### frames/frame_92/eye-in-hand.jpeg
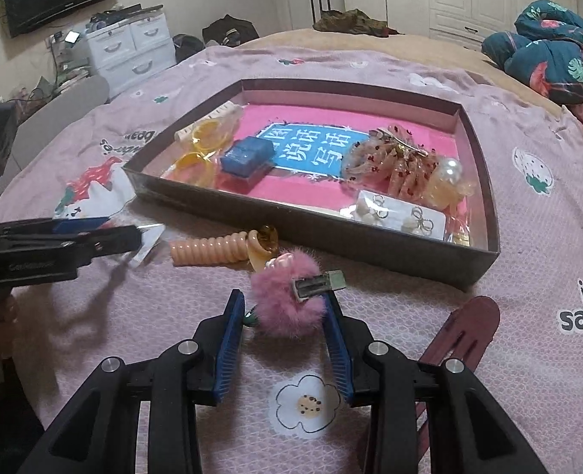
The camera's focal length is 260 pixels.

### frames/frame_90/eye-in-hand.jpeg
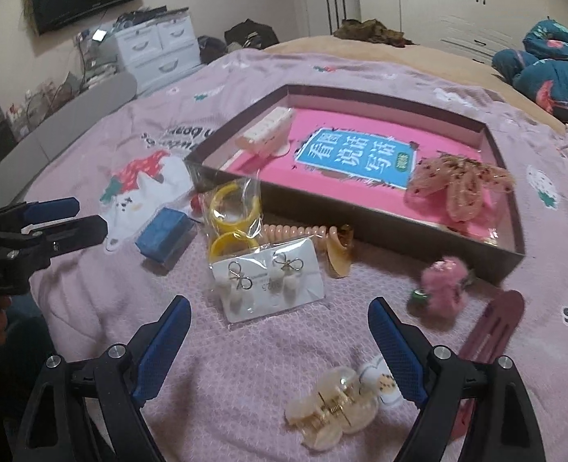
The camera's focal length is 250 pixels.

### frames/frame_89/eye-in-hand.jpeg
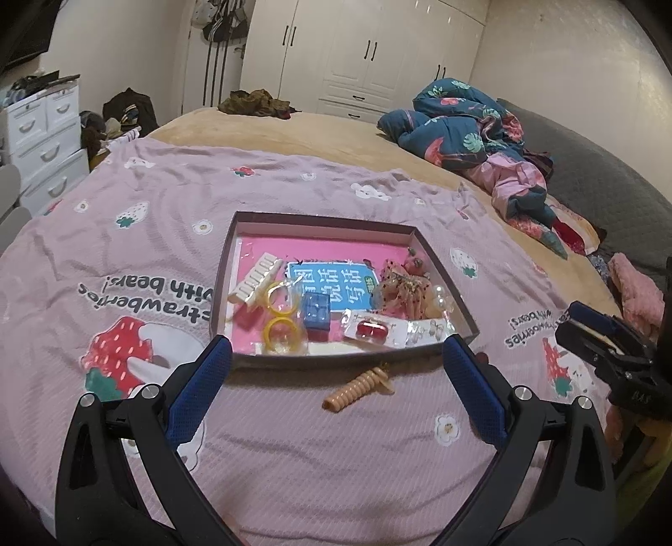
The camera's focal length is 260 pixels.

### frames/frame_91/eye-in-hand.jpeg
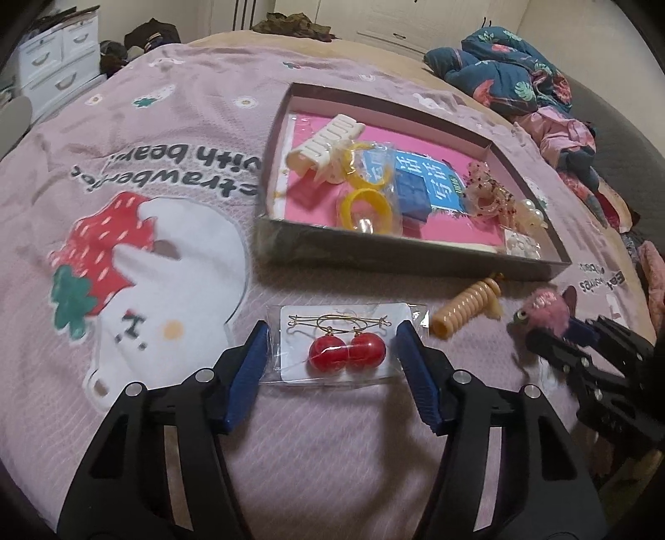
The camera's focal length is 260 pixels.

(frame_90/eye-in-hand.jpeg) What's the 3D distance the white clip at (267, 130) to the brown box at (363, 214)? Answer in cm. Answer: 14.0 centimetres
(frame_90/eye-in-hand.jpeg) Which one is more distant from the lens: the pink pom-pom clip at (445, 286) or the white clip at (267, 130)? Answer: The white clip
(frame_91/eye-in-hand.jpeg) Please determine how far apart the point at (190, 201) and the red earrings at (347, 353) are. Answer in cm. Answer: 14.3 centimetres
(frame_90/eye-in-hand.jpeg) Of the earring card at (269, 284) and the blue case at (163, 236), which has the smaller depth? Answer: The earring card
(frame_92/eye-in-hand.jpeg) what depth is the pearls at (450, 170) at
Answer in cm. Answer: 15.8 centimetres
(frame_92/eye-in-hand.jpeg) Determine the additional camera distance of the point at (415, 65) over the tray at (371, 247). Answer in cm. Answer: 27.6 centimetres
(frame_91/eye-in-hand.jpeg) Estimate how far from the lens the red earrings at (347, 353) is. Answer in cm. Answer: 11.2 centimetres
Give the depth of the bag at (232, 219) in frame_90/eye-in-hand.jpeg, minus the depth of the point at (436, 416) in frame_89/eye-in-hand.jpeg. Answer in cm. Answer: -4.9 centimetres
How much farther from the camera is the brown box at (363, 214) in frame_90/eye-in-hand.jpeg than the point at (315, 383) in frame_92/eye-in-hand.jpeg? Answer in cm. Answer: 4.5 centimetres
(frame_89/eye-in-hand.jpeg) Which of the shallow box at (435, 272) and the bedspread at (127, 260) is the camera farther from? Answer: The shallow box
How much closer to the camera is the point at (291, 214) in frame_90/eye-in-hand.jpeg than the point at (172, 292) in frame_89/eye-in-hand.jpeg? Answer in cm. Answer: 6.7 centimetres
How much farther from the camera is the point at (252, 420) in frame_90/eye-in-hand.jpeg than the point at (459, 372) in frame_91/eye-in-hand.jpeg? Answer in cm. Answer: 2.9 centimetres
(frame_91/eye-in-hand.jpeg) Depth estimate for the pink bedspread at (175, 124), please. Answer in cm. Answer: 19.8 centimetres
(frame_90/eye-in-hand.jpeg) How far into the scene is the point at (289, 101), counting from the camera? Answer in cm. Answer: 35.5 centimetres
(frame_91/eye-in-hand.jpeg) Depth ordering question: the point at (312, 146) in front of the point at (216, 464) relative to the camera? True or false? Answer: False
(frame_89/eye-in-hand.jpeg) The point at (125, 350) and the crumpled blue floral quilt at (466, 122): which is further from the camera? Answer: The crumpled blue floral quilt at (466, 122)
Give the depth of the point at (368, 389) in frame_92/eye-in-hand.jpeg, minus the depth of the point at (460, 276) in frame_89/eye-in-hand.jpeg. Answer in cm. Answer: -34.2 centimetres
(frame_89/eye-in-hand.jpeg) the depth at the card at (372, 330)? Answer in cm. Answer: 27.3 centimetres
